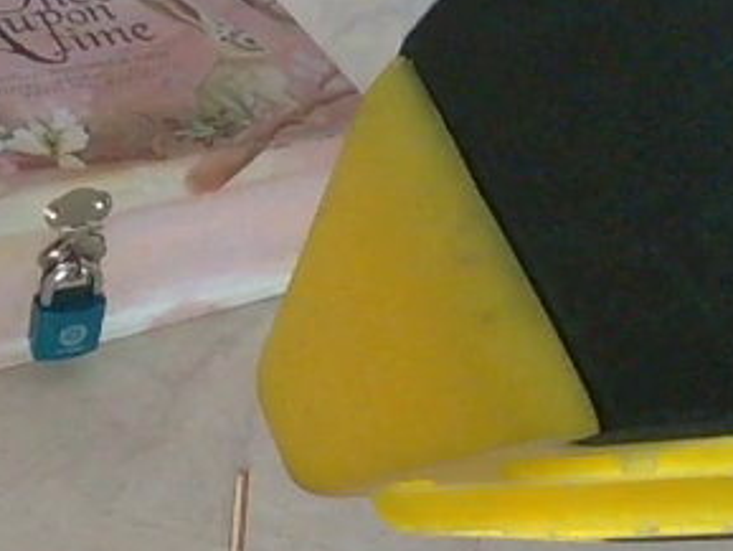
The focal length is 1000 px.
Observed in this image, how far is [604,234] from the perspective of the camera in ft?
0.24

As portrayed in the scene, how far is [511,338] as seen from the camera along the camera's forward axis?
74mm

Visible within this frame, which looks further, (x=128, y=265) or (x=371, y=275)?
(x=128, y=265)

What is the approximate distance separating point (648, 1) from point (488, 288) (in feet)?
0.07

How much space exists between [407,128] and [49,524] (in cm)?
26.8

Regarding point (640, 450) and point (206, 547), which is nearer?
point (640, 450)

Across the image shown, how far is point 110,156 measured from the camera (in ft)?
1.04

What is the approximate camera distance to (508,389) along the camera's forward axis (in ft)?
0.24

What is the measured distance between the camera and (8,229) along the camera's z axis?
0.30 meters

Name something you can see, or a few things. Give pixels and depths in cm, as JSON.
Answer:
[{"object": "blue padlock", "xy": [67, 316], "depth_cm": 32.7}]

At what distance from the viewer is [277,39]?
0.39m

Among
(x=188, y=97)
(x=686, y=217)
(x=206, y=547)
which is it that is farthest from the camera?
(x=188, y=97)

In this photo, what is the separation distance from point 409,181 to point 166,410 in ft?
0.96

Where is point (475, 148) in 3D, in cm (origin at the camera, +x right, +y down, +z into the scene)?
(0.8, -0.9, 7.8)

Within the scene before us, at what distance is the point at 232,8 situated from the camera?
0.40 meters

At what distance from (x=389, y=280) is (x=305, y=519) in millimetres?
273

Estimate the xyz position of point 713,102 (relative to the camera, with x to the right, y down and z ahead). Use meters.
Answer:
(0.023, -0.011, 0.072)

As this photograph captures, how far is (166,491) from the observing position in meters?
0.33
